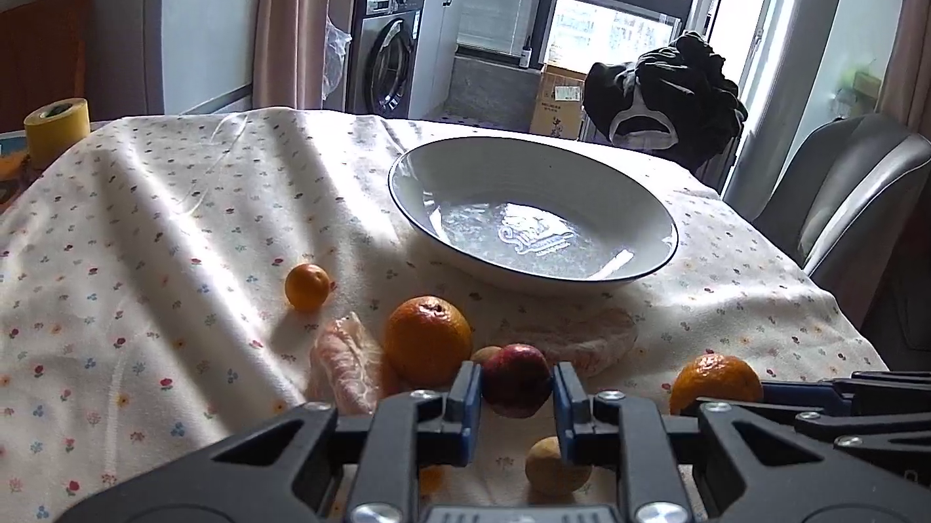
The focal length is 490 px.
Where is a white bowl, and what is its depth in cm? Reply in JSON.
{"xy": [526, 215], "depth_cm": 37.5}
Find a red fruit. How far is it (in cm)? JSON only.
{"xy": [515, 377], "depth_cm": 13.9}
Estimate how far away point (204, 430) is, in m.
0.166
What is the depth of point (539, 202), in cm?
39.4
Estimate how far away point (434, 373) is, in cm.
21.5
